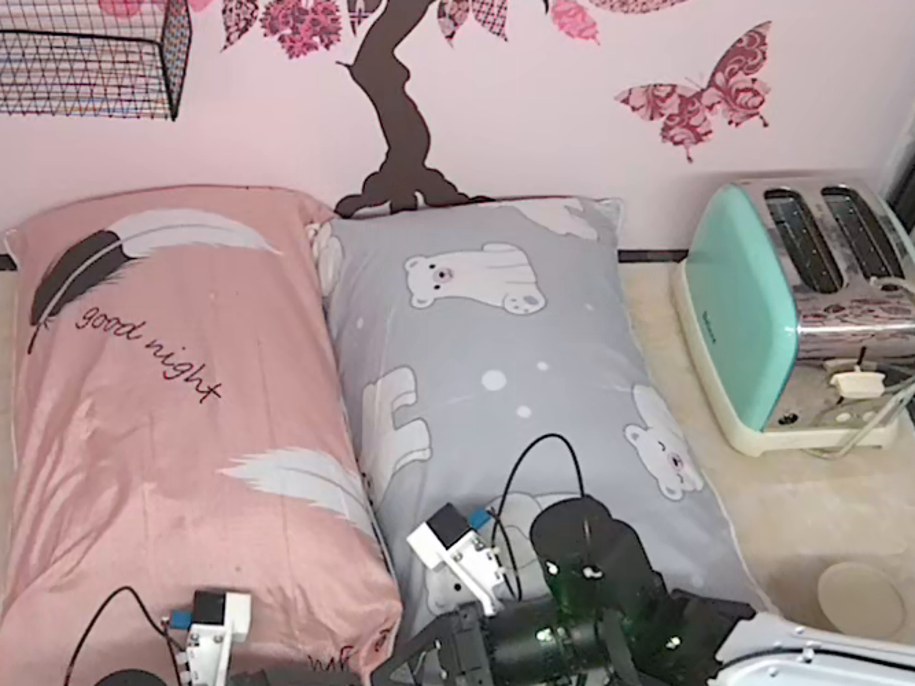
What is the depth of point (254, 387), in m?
0.927
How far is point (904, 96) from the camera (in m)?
1.148
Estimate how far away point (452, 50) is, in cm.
108.3
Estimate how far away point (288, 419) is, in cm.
90.9
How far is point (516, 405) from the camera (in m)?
0.890
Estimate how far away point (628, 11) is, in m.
1.048
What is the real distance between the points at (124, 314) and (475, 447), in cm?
36.9
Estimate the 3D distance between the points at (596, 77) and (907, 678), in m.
0.748
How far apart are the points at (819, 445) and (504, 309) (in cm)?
37.4
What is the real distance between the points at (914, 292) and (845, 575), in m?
0.279
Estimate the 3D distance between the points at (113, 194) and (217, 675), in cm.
65.9
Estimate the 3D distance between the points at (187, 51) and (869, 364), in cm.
72.8
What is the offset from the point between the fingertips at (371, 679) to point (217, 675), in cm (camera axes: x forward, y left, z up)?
-1.8, 11.4, 0.9
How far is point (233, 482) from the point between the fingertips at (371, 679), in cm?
20.9
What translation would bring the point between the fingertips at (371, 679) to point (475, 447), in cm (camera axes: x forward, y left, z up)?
13.7, -9.4, 16.2
